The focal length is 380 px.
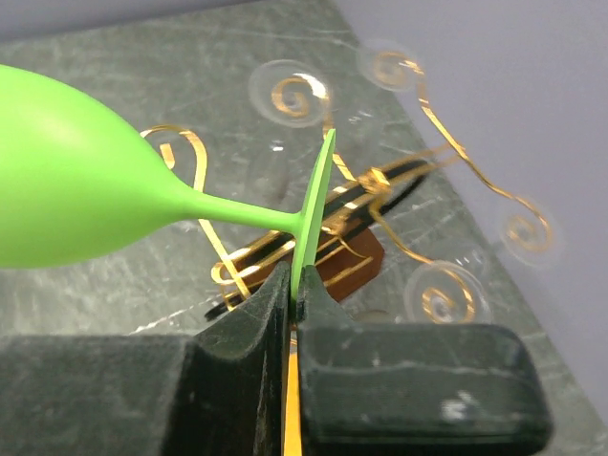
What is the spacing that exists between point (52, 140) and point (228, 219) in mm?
65

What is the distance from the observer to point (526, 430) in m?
0.030

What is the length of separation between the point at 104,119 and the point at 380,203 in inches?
8.28

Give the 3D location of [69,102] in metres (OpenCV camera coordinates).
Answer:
(-0.085, -0.046, 0.137)

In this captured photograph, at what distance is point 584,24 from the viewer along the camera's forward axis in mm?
394

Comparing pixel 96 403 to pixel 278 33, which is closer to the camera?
pixel 96 403

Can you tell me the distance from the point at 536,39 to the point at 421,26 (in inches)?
8.01

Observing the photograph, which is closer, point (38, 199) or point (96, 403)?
point (96, 403)

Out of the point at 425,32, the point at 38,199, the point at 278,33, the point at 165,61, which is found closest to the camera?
the point at 38,199

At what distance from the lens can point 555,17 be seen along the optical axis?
416 mm

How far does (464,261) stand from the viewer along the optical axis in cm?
41.4

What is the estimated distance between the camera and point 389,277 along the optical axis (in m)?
0.576

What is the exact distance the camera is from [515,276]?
23.96 inches

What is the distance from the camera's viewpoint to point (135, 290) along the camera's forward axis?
50.2 cm

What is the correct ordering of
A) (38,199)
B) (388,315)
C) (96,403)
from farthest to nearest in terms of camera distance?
(388,315), (38,199), (96,403)

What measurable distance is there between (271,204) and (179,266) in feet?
0.533

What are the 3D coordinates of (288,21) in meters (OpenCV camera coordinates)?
(-0.031, -0.404, 0.729)

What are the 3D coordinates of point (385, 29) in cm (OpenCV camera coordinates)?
(14.8, -36.0, 67.1)

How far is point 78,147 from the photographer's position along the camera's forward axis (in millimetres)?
130

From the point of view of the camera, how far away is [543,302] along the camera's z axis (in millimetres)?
577

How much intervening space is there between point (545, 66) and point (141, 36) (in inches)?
24.65

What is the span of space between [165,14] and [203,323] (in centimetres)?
57.0

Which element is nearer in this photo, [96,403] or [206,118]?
[96,403]
